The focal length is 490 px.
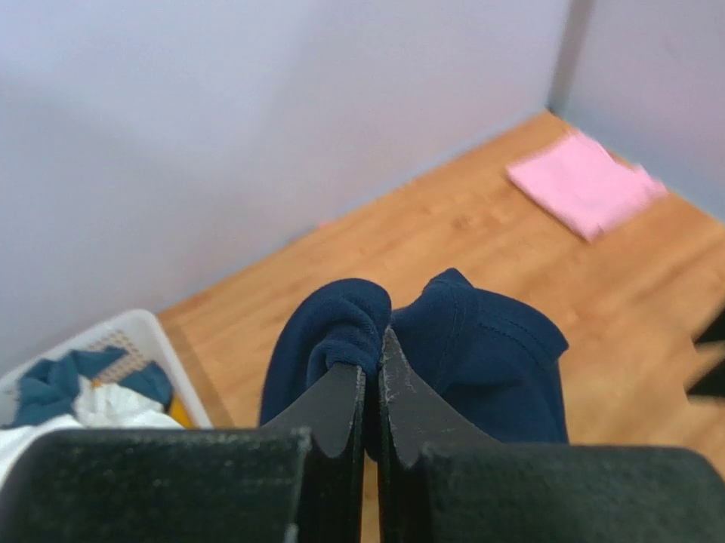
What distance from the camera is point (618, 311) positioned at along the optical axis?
29.73 inches

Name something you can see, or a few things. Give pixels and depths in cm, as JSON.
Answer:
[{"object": "basket", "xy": [118, 332], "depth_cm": 71.0}]

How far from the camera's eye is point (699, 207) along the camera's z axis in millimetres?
897

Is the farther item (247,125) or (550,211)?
(550,211)

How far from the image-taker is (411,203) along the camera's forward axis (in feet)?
3.06

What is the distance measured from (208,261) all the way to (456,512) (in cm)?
85.0

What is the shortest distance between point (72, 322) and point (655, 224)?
3.230 feet

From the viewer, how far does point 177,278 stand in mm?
824

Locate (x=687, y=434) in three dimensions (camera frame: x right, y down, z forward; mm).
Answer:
(435, 219, 635)

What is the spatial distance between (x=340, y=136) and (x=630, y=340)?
555 mm

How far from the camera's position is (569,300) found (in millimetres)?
775

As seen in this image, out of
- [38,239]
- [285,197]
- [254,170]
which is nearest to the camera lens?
[38,239]

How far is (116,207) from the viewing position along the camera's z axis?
26.69 inches

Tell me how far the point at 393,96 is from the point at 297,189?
0.733 feet

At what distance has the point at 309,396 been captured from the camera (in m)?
0.09

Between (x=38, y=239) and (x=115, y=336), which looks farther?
(x=115, y=336)

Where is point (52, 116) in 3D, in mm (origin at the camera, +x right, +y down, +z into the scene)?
(-350, -175, 561)

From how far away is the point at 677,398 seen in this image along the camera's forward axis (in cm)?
66.5
